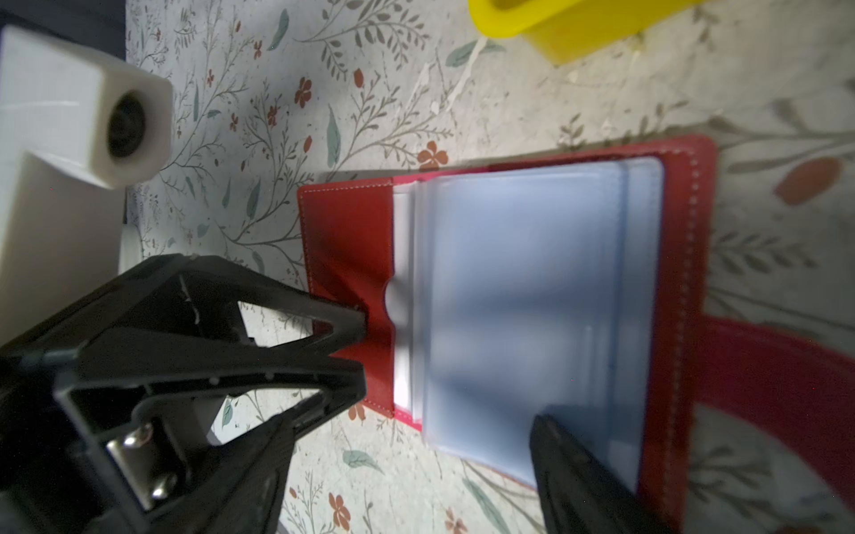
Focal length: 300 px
Suppose a toy car drives from the yellow tray at pixel [568, 28] straight to the photo's right side. Does it have to cross the middle of the photo?
no

Which way should the gripper drift, right or left, to steer clear of the yellow tray at pixel [568, 28]?
left

